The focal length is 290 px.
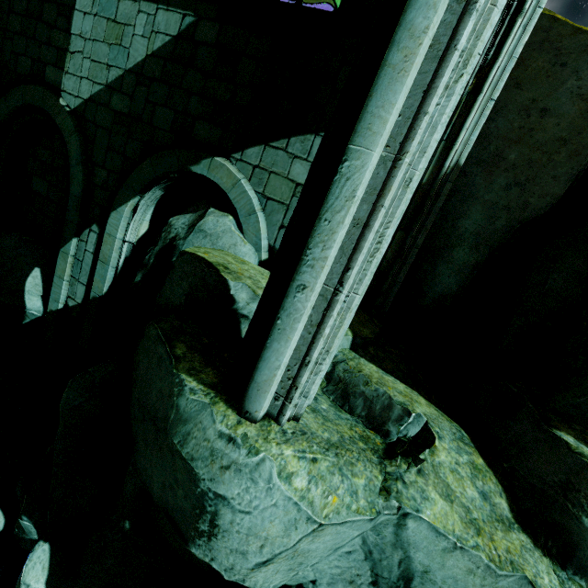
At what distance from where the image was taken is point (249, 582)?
83.8 inches

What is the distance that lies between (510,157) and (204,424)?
561 centimetres

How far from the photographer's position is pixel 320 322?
6.74ft

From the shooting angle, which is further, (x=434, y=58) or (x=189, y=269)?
(x=189, y=269)

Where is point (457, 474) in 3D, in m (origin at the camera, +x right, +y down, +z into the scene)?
(1.35, 1.49, 2.43)

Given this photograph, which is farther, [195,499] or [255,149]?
[255,149]

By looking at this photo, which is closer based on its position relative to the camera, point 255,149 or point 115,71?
point 255,149

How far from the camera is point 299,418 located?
2.40m

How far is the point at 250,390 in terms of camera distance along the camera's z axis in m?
2.18

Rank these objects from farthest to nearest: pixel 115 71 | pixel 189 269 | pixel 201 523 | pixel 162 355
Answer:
pixel 115 71 > pixel 189 269 > pixel 162 355 > pixel 201 523

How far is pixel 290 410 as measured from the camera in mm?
2223

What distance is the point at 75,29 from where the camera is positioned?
20.8 feet

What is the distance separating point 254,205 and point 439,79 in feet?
13.1

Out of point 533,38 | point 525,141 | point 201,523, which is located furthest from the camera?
point 533,38

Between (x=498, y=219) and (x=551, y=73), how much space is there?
2433mm

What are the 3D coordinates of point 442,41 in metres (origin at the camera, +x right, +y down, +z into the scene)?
(0.83, -1.41, 1.65)

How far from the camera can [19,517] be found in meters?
6.12

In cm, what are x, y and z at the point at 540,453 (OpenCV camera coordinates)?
(220, 142, 262)

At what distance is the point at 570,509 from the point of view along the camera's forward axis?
2.18m

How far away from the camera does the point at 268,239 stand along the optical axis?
17.6 feet

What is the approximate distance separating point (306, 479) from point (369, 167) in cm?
207

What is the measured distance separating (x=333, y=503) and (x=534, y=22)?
598 centimetres

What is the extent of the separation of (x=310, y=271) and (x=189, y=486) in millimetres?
1829
